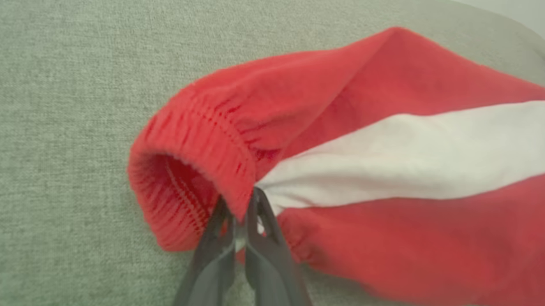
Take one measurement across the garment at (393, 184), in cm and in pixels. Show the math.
Real size ≈ 9.7 cm
Opposite edges: (370, 291), (425, 39)
Size in pixels = √((425 − 370)² + (291 − 39)²) = 258 px
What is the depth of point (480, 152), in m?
0.11
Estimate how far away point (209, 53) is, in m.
0.17
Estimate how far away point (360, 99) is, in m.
0.11
